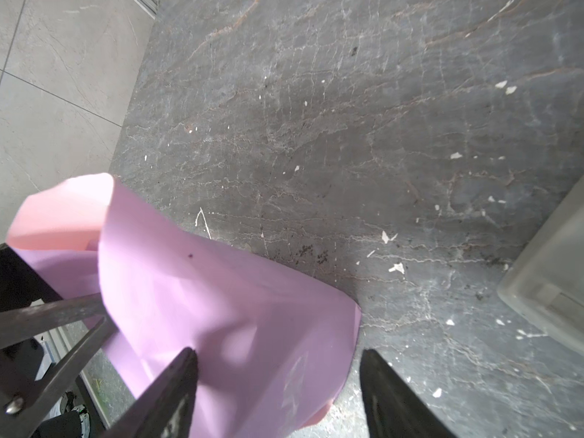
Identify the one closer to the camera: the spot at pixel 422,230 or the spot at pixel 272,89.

the spot at pixel 422,230

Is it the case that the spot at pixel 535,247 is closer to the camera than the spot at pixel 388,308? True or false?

true

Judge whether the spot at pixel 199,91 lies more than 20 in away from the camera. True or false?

false

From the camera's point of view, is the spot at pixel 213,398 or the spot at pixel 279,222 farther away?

the spot at pixel 279,222

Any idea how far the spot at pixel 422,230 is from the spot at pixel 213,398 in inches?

approx. 6.8 in

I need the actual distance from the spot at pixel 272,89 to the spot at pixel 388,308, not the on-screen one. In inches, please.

approx. 10.2 in

